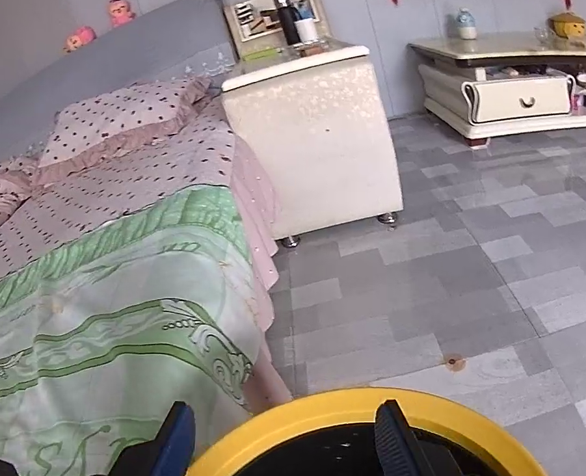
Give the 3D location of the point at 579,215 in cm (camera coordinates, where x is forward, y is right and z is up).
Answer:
(113.0, 98.5, 12.3)

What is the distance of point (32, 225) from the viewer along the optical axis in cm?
117.8

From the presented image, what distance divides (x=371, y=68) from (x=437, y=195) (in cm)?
57.4

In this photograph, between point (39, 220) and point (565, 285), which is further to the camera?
point (39, 220)

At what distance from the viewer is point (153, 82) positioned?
1.681 m

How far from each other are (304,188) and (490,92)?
1034 mm

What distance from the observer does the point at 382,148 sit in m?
1.205

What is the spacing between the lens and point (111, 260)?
642mm

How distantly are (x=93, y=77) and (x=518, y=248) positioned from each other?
80.59 inches

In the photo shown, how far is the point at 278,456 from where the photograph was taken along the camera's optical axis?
0.881ft

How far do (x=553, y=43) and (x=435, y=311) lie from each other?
69.29 inches

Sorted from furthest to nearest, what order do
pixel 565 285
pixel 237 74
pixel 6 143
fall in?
pixel 6 143, pixel 237 74, pixel 565 285

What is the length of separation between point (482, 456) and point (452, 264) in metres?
0.951

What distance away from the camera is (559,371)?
2.306 feet

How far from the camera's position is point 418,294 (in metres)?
1.037

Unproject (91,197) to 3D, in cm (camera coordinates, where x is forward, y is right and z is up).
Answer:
(119.8, -65.7, 15.5)

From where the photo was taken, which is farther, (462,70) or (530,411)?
(462,70)

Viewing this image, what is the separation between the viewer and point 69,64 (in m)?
1.827

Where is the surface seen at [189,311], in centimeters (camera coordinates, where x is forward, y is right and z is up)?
(47.5, -12.7, -8.9)

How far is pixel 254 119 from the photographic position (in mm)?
1157

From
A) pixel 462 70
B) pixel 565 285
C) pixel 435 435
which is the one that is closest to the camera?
pixel 435 435

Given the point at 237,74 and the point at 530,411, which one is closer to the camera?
the point at 530,411

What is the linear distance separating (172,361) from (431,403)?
275mm
